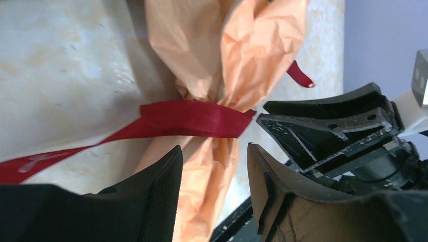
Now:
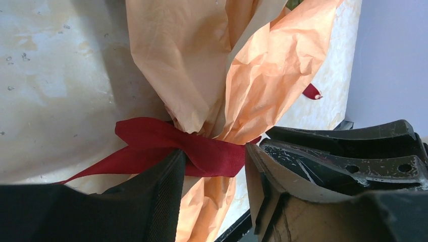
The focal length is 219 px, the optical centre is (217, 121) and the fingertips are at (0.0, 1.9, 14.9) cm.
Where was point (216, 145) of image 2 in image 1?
[219, 109]
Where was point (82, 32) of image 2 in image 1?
[111, 28]
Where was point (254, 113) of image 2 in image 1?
[249, 89]
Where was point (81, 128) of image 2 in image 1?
[111, 104]
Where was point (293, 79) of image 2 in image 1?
[279, 58]
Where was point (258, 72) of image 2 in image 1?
[248, 52]
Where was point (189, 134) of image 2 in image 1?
[197, 100]
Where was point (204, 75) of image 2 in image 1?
[205, 52]
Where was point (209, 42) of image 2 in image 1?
[208, 26]
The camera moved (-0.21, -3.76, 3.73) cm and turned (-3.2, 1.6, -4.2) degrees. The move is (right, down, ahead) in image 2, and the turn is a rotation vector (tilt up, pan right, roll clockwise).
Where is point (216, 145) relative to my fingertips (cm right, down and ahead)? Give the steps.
Same point in image 1: (219, 109)
Lens distortion: small
With the camera's turn undone = (219, 109) rotated by (3.2, -1.6, 4.2) degrees = (214, 97)
Disparity in y = 97 - 145 = -48 px
Pixels from centre = 97 - 121 = -24 px
Depth = (focal length × move down - pixels from centre × move ahead) / disparity = (219 × (-3.76) - (-24) × 3.73) / (-48) = (-823.44 - (-89.52)) / (-48) = -733.92 / (-48) = 15.3 cm
Right of the camera = (x - centre x) × depth / focal length = (216 - 217) × 15.3 / 219 = -0.1 cm
Down from the camera = (y - centre y) × depth / focal length = (145 - 121) × 15.3 / 219 = 1.7 cm
Offset = (right, down, depth) - fingertips = (-0.1, 1.7, 15.3) - (0.0, 1.9, 14.9) = (-0.1, -0.2, 0.4) cm
Between the fingers? yes
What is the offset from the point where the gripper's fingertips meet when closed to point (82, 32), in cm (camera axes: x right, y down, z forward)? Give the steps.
Same point in image 1: (111, 28)
Lens distortion: small
With the camera's turn undone = (111, 28) rotated by (3.2, -1.6, 4.2) degrees = (108, 4)
Disparity in y = 4 - 32 = -28 px
Pixels from centre = 4 - 121 = -117 px
Depth = (focal length × move down - pixels from centre × move ahead) / disparity = (219 × (-3.76) - (-117) × 3.73) / (-28) = (-823.44 - (-436.41)) / (-28) = -387.03 / (-28) = 13.8 cm
Right of the camera ≈ -8.7 cm
Down from the camera ≈ -5.7 cm
Offset = (right, down, depth) - fingertips = (-8.7, -5.7, 13.8) - (0.0, 1.9, 14.9) = (-8.7, -7.6, -1.1) cm
Between the fingers? no
